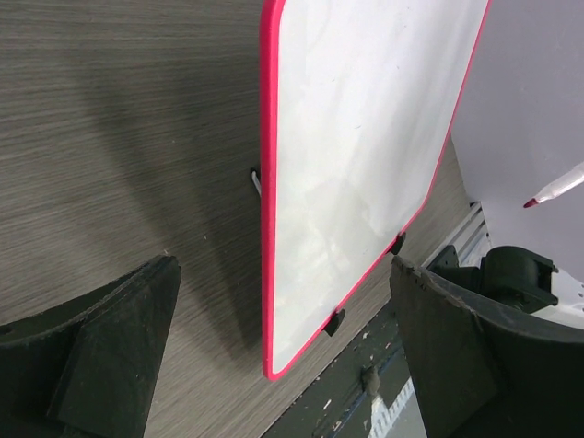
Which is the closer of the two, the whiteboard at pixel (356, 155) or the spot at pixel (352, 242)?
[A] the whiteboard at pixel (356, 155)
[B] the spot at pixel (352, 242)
A
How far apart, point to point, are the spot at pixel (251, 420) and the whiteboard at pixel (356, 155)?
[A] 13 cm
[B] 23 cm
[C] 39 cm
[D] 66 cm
B
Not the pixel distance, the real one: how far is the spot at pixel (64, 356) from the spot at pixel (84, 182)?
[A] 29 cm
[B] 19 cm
B
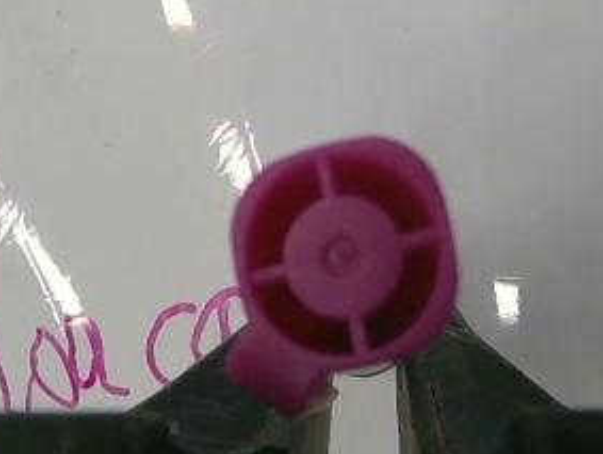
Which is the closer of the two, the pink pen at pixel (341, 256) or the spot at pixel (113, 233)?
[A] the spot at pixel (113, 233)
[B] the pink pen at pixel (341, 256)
B
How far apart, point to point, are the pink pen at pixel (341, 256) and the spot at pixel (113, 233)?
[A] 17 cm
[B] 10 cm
A
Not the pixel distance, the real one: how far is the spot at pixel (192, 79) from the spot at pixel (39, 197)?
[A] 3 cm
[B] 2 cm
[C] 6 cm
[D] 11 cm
C
